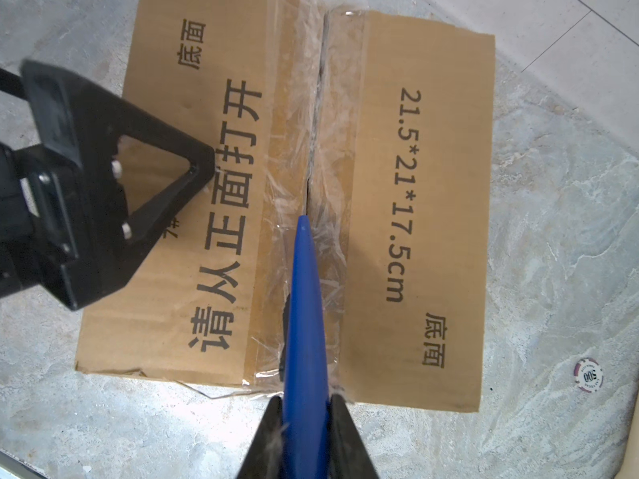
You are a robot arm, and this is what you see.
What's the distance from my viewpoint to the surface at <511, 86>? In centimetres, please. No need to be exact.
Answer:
42 cm.
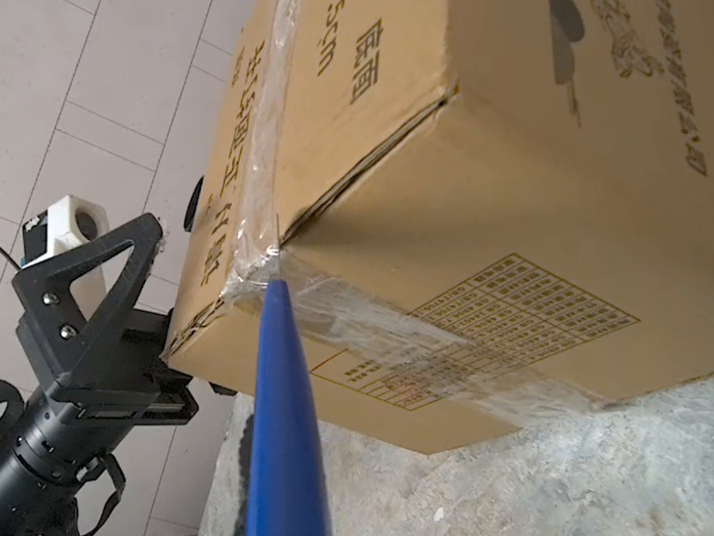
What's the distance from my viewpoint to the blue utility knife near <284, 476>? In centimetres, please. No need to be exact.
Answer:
9 cm.
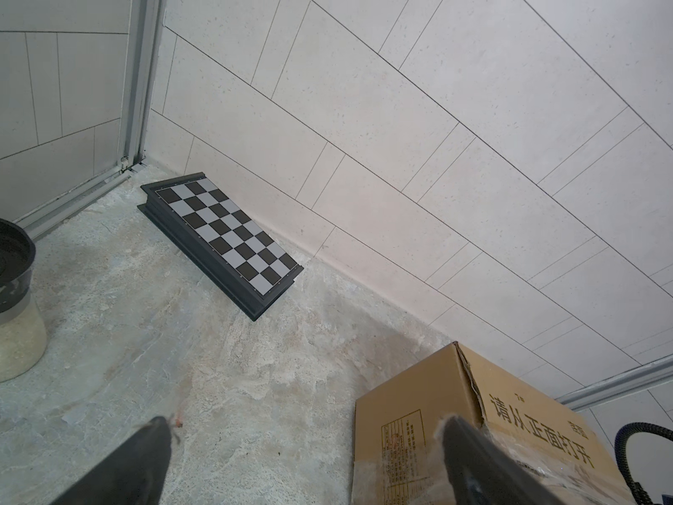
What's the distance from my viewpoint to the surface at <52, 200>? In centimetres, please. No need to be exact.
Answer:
38 cm.
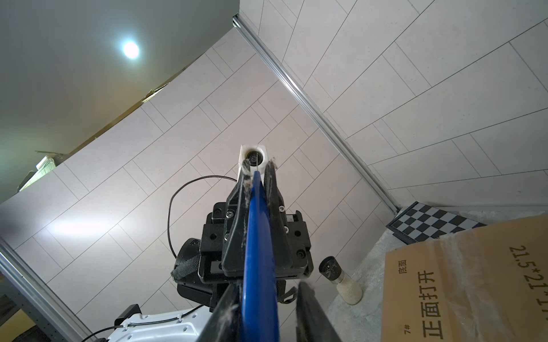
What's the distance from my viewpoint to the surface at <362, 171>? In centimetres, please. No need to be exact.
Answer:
78 cm.
